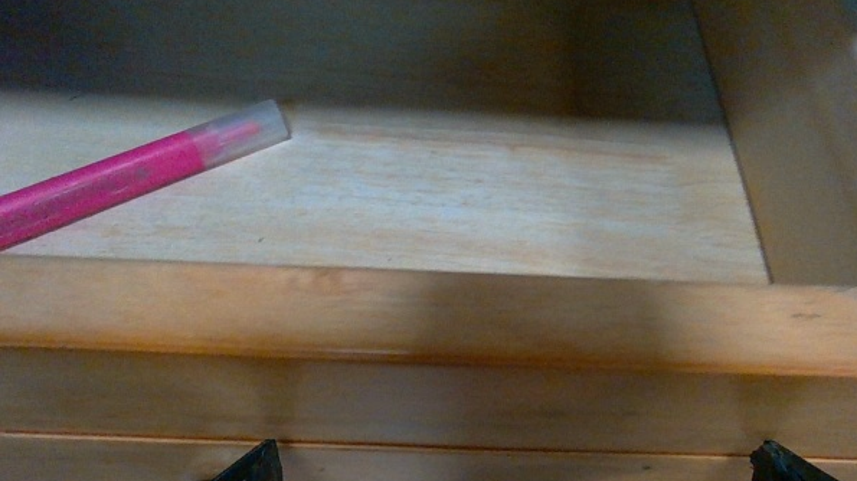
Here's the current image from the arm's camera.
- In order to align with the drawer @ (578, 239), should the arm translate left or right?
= right
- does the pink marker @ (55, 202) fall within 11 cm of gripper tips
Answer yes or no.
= No
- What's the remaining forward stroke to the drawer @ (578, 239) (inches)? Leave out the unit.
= 4.9
